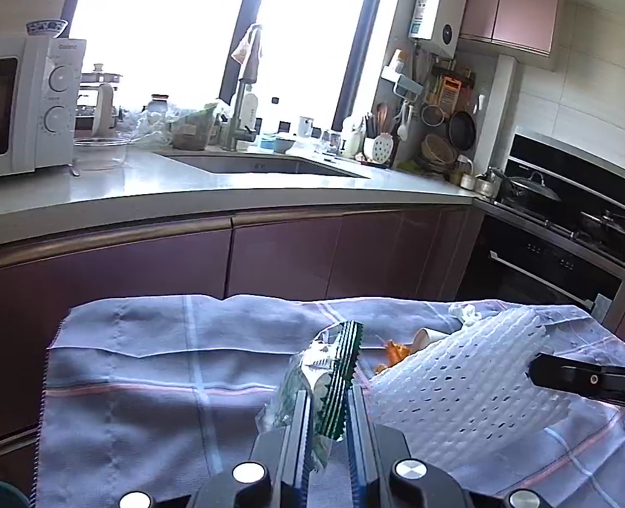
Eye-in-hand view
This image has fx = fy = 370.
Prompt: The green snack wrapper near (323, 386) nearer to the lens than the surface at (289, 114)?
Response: Yes

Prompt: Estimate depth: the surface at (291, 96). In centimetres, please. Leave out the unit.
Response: 141.5

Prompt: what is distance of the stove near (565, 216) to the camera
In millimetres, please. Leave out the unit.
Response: 1651

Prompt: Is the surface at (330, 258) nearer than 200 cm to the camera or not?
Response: Yes

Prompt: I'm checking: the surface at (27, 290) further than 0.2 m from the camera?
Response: Yes

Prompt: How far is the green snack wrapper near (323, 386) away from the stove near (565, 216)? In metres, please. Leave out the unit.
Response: 2.047

